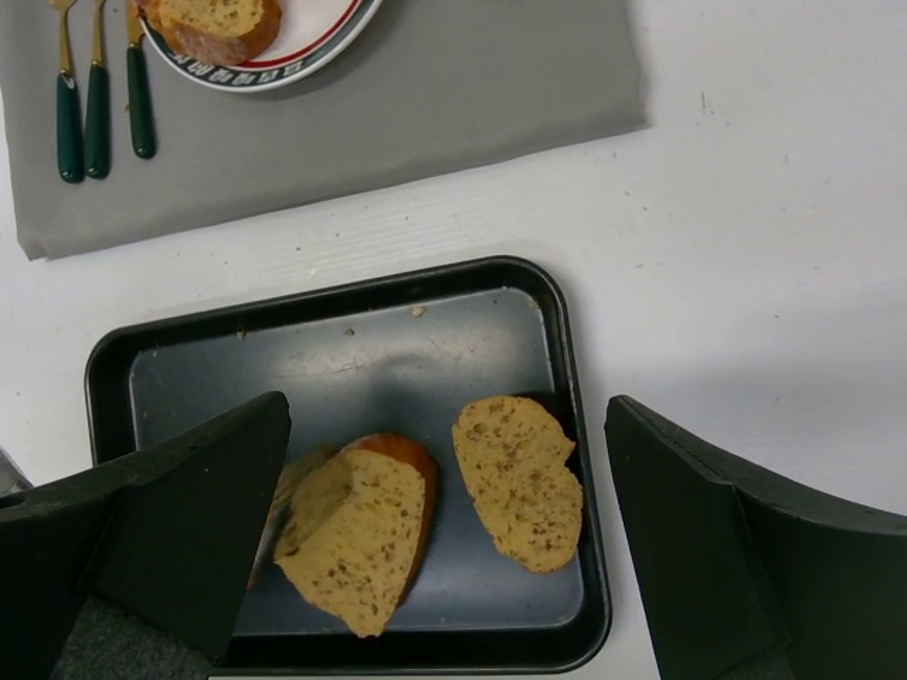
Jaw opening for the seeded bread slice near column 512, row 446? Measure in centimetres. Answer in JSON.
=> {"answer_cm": 5.7}
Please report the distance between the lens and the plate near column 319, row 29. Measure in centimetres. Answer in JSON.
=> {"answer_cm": 36.1}
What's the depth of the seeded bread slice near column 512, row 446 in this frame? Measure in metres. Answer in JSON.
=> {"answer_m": 0.304}
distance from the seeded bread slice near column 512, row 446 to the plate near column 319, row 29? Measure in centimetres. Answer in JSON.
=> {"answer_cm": 29.4}
